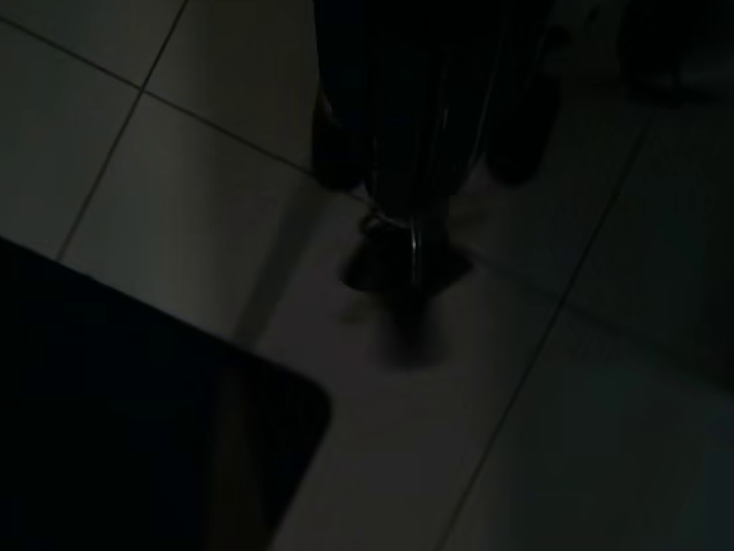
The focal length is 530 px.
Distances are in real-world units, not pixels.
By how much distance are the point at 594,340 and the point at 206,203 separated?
1.692 ft

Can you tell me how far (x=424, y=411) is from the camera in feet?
2.253

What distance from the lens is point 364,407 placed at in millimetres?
682

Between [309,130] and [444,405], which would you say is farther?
[444,405]

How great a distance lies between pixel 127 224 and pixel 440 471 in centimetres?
50.7

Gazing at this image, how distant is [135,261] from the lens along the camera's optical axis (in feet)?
2.116

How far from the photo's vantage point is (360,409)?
682 mm

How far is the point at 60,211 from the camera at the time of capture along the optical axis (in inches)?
25.36

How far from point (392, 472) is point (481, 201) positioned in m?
0.368

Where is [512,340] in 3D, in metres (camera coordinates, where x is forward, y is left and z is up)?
(0.677, -0.186, -0.083)

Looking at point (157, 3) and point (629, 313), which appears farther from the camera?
point (629, 313)

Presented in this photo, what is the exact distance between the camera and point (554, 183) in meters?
0.644

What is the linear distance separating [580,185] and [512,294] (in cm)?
15.7

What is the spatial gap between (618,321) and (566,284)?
87mm

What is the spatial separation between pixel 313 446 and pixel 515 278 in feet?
1.094

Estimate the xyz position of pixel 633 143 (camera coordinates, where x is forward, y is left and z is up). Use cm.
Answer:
(64.0, -32.3, 16.0)

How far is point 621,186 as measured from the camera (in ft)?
2.128

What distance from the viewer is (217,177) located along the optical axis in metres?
0.634

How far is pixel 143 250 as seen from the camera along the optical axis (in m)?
0.644

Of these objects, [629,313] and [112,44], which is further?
[629,313]

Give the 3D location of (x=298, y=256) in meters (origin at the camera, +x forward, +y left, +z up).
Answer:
(0.646, 0.083, 0.024)
